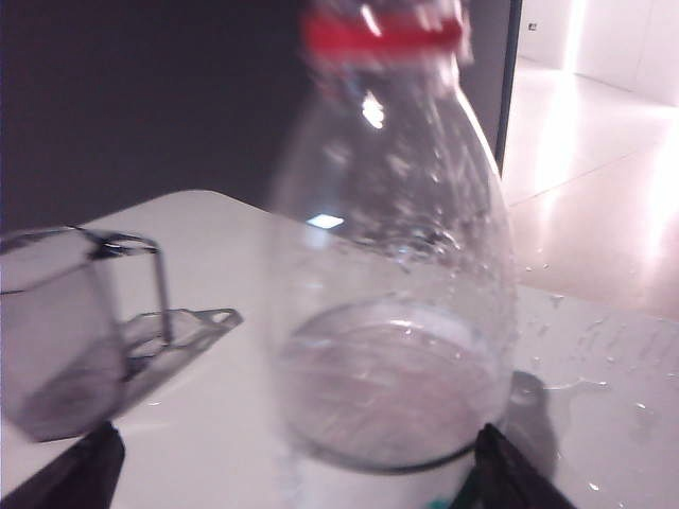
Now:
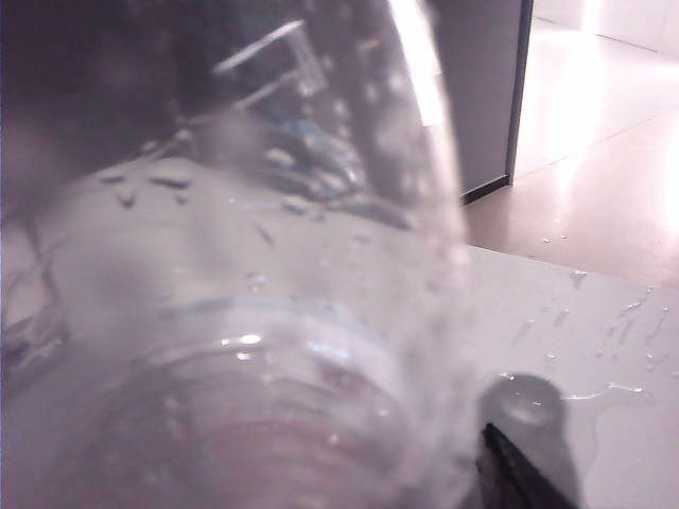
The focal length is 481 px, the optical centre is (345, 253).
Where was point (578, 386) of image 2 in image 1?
[557, 379]
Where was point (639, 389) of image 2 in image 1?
[602, 382]
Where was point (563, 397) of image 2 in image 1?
[546, 387]
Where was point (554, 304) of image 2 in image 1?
[538, 320]
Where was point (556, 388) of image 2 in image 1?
[540, 381]
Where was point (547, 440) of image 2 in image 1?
[535, 416]
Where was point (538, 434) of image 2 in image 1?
[528, 412]
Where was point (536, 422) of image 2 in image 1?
[526, 403]
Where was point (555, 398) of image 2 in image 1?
[540, 387]
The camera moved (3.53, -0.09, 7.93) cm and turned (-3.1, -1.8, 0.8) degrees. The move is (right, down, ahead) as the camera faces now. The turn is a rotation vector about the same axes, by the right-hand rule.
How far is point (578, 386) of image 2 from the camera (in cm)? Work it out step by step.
Same point in image 1: (557, 379)
Lens distortion: small
Corrected for the turn = (557, 379) rotated by (3.1, 1.8, -0.8) degrees = (574, 350)
Shift in y = 350 - 386 = -36 px
Pixels from centre = 350 - 253 = 97 px
Depth = (focal length * move down - pixels from centre * move ahead) / shift = (481 * (-0.09) - 97 * 7.93) / (-36) = (-43.29 - 769.21) / (-36) = -812.5 / (-36) = 22.6 cm
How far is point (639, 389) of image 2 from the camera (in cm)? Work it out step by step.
Same point in image 1: (602, 382)
Lens distortion: small
Corrected for the turn = (602, 382) rotated by (3.1, 1.8, -0.8) degrees = (620, 353)
Shift in y = 353 - 389 = -36 px
Pixels from centre = 353 - 253 = 100 px
Depth = (focal length * move down - pixels from centre * move ahead) / shift = (481 * (-0.09) - 100 * 7.93) / (-36) = (-43.29 - 793) / (-36) = -836.29 / (-36) = 23.2 cm
